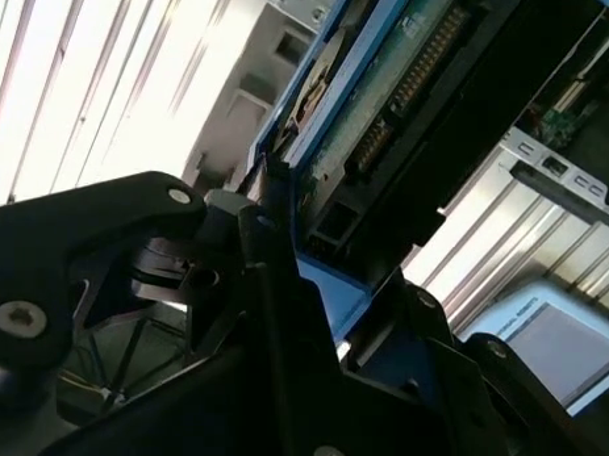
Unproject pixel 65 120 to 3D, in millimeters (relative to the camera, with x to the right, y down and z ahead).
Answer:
(-253, -114, 545)

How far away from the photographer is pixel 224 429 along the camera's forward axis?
0.07 meters

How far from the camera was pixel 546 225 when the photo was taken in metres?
0.61

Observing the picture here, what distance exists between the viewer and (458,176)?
118 mm

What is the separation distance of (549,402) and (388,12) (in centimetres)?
9.7

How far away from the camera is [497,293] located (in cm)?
65.9

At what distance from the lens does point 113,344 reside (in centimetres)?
170.4

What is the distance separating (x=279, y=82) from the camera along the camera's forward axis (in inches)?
20.65

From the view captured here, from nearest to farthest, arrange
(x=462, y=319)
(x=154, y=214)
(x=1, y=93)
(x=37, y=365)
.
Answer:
(x=37, y=365) → (x=154, y=214) → (x=1, y=93) → (x=462, y=319)

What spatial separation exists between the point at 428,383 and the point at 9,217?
0.08 meters

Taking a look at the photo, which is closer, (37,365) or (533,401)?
(37,365)

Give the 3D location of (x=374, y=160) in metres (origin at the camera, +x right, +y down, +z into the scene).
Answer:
(0.016, -0.015, 0.120)

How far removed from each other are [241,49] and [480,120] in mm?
439

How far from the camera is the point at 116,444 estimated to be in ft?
0.20

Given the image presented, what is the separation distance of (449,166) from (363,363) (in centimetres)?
5.0

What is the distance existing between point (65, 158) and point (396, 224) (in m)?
0.53

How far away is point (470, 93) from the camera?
0.362ft

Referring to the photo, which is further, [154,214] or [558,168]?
[558,168]

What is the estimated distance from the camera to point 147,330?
1.70m

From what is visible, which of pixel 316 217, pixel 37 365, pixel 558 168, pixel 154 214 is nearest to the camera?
pixel 37 365

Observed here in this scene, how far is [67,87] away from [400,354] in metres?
0.52

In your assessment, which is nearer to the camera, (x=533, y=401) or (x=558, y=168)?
(x=533, y=401)

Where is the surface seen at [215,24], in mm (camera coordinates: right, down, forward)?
(-86, -195, 502)
